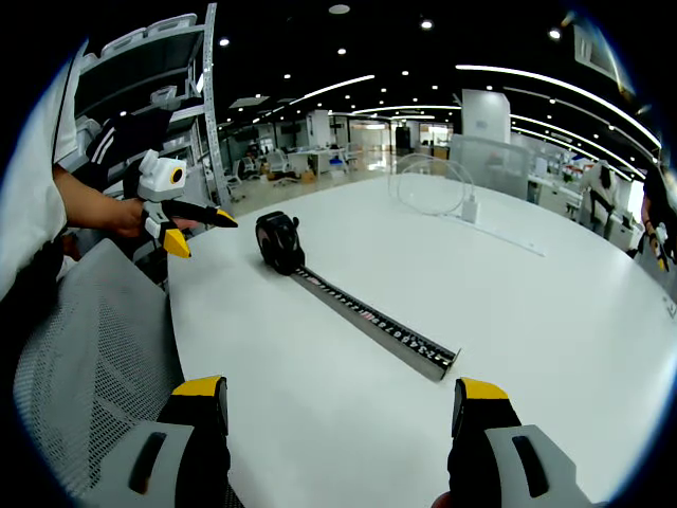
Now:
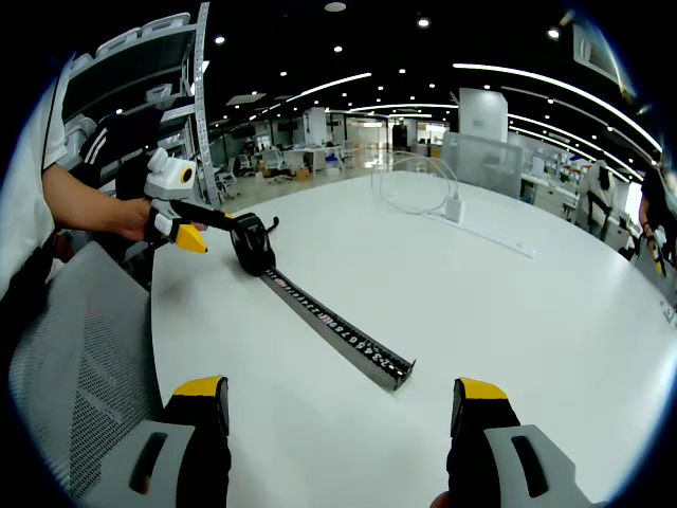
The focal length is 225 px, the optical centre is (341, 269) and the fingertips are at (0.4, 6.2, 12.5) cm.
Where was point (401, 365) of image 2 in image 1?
[446, 355]
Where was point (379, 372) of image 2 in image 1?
[425, 363]
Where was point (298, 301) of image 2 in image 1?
[336, 298]
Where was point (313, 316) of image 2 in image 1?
[353, 313]
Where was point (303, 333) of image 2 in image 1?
[340, 330]
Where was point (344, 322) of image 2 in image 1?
[386, 318]
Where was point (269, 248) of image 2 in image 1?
[298, 247]
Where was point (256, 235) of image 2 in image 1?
[287, 233]
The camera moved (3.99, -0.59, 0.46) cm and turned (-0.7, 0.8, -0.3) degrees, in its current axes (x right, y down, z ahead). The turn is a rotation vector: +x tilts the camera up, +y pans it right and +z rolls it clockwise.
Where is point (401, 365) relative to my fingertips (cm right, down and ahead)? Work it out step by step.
In image 1: (446, 355)
Lens distortion: too large to triangulate
Estimated depth ≈ 17.3 cm
Right of the camera ≈ 5.1 cm
Down from the camera ≈ 8.1 cm
From the fingertips = (right, down, depth) - fingertips = (5.1, 8.1, 17.3) - (0.4, 6.2, 12.5) = (4.7, 1.9, 4.8) cm
Would closing now pinch that exact spot? no
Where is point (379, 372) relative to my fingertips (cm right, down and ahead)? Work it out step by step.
In image 1: (425, 363)
Lens distortion: too large to triangulate
Estimated depth ≈ 17.6 cm
Right of the camera ≈ 3.2 cm
Down from the camera ≈ 8.8 cm
From the fingertips = (right, down, depth) - fingertips = (3.2, 8.8, 17.6) - (0.4, 6.2, 12.5) = (2.8, 2.6, 5.1) cm
Would closing now pinch that exact spot? no
